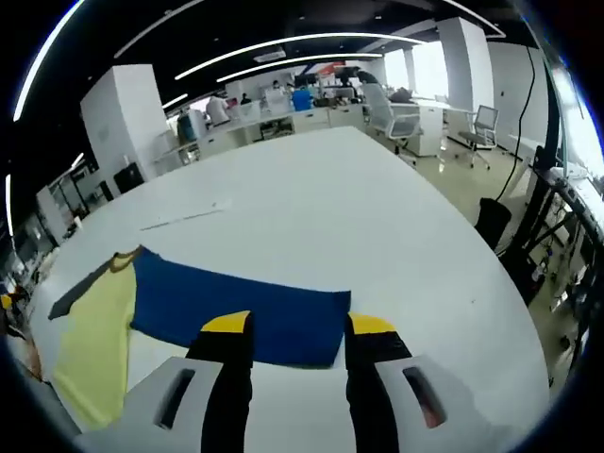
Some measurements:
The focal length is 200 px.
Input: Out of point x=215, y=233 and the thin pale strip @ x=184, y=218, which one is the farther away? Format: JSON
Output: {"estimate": "thin pale strip @ x=184, y=218"}
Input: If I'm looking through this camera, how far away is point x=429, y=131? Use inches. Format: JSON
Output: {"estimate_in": 75.9}
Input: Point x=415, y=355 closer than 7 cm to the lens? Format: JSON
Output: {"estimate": false}
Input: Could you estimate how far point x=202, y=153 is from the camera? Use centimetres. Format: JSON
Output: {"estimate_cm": 209.0}
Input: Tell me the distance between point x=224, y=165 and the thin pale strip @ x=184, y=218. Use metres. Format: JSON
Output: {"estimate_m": 0.352}
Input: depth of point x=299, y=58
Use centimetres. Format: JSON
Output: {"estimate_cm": 521.5}
